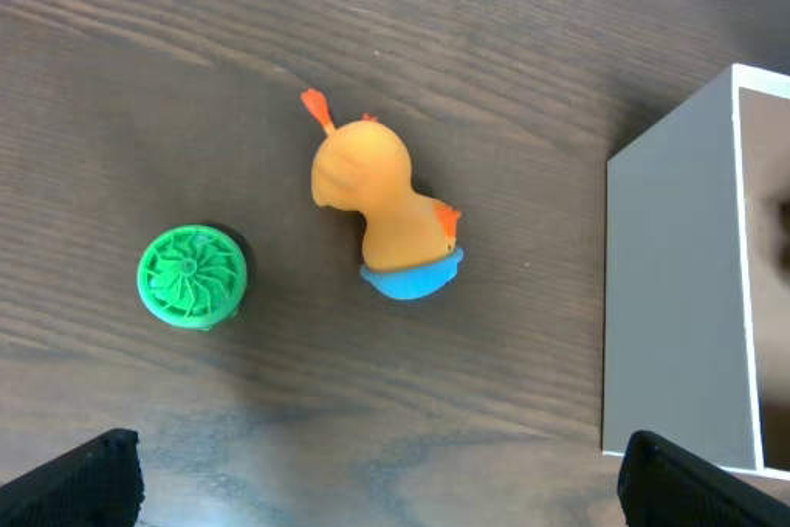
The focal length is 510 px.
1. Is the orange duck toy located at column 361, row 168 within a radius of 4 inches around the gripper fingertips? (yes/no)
No.
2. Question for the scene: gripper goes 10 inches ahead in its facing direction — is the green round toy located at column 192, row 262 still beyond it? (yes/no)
No.
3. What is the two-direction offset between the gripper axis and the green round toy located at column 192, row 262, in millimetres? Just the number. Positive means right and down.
(-87, 28)
